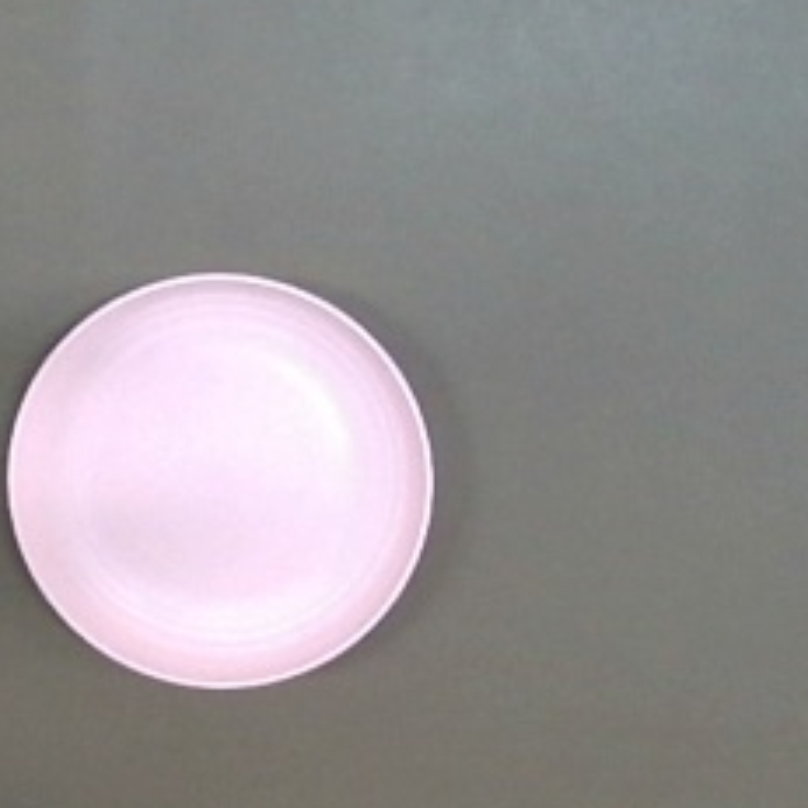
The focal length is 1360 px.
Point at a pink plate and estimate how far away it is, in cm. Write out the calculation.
Position in the image: (218, 484)
Endpoints: (8, 480), (431, 480)
Span in pixels = 431 - 8 = 423 px
Physical span: about 19.7 cm
Depth = focal length * physical span / span in pixels = 1360 * 19.7 / 423 = 63.3 cm
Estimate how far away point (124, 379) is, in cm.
63.5
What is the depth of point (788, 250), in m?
0.63
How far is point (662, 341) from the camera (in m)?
0.64
